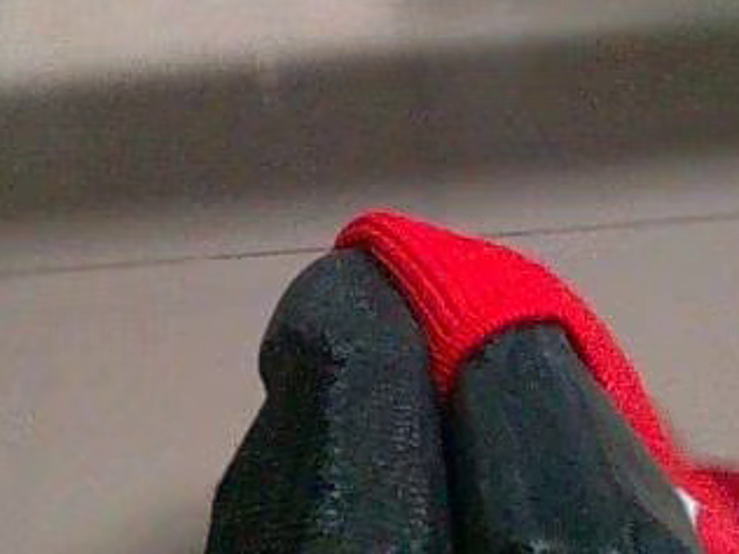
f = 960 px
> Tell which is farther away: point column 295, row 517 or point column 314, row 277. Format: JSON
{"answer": "point column 314, row 277"}
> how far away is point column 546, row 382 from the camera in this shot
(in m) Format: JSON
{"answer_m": 0.067}
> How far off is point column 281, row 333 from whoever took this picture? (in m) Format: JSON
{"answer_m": 0.076}
